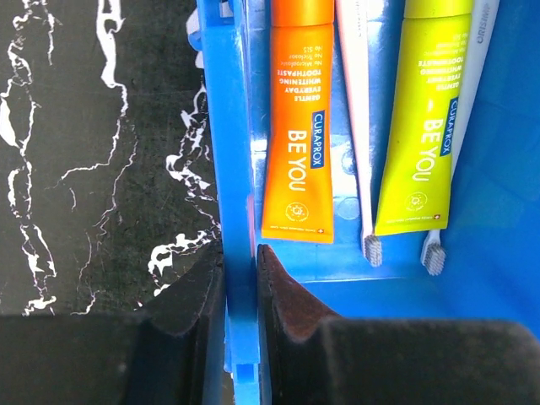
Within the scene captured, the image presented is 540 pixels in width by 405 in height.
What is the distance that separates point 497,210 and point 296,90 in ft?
0.402

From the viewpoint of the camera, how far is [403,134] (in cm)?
19.9

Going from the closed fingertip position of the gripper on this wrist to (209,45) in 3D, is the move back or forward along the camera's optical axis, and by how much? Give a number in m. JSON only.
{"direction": "back", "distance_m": 0.057}

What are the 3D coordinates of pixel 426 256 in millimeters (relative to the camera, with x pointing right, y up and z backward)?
(105, -36, -251)

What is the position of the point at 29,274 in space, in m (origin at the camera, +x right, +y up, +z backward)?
(-0.175, -0.053, -0.253)

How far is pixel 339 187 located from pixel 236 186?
129 mm

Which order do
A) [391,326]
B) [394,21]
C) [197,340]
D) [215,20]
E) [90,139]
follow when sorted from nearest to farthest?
[391,326], [197,340], [215,20], [394,21], [90,139]

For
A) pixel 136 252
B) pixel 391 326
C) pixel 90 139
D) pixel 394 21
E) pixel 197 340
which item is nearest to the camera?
pixel 391 326

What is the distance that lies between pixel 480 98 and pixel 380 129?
0.175ft

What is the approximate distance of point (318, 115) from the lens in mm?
182

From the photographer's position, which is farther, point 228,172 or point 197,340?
point 228,172

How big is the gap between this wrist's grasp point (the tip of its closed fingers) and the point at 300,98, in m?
0.079

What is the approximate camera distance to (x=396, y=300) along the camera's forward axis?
247mm

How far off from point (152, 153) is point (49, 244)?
0.341 ft

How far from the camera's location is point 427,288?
255 millimetres

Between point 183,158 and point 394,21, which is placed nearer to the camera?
point 394,21

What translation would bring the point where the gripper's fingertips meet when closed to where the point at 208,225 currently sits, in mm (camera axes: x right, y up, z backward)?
(-30, 4, -96)

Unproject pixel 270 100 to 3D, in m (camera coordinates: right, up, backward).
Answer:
(0.000, 0.053, -0.193)

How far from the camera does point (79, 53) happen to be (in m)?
0.189

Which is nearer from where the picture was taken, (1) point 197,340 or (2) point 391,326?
(2) point 391,326

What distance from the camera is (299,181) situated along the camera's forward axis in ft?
0.673

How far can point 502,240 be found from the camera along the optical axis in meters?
0.194

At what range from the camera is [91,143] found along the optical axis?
212 mm

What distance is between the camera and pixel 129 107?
8.03 inches

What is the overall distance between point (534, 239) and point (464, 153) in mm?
64

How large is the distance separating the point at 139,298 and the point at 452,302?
0.218 metres

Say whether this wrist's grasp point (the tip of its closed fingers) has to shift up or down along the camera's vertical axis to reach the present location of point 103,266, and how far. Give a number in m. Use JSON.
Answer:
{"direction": "down", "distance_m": 0.027}
